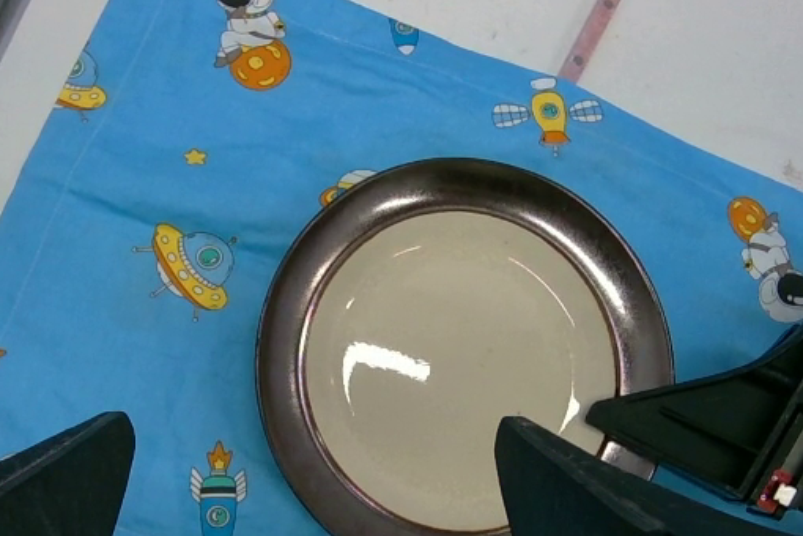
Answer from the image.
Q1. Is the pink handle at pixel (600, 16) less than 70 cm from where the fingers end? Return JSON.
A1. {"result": true}

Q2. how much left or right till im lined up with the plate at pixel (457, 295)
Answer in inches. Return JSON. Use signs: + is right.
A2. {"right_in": 2.8}

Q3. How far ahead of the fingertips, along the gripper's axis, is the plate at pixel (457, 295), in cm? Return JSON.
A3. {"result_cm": 16.0}

